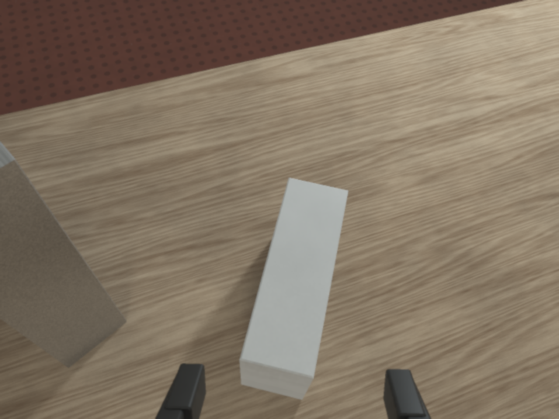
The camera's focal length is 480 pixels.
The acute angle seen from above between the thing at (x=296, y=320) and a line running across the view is 77 degrees.
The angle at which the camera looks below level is 59 degrees.
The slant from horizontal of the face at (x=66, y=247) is 90 degrees.
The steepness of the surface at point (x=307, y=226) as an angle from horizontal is 0 degrees.
